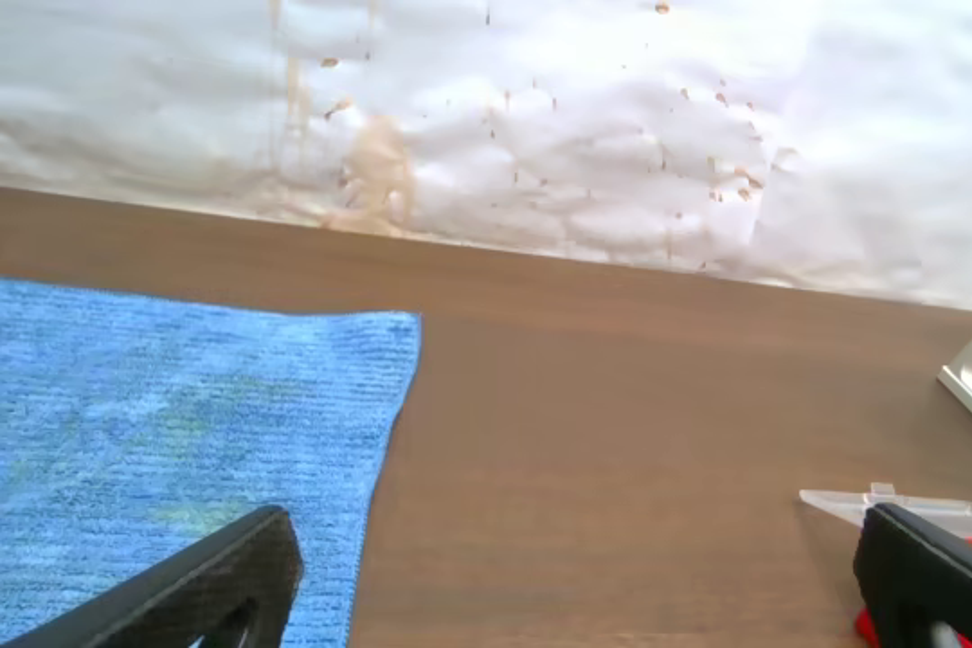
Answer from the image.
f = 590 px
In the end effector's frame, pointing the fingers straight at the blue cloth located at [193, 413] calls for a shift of 23.0 cm left and 12.3 cm down.
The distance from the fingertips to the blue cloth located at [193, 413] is 32.6 cm.
